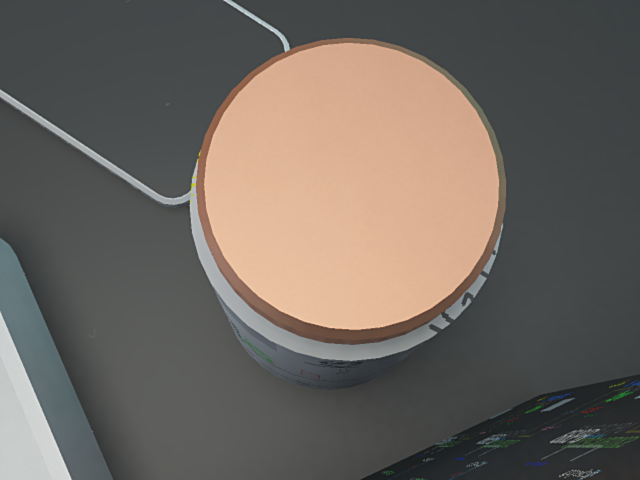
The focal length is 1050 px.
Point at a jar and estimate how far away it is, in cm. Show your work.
Position in the image: (346, 208)
Edge pixels: (276, 56), (421, 345)
Size in pixels = sqrt((421 - 276)^2 + (345 - 56)^2) = 323 px
True size: about 7.4 cm
Distance = focal length * true size / size in pixels = 1050 * 7.4 / 323 = 24.1 cm
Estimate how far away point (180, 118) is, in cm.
38.1
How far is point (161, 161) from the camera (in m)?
0.38
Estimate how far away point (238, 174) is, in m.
0.23
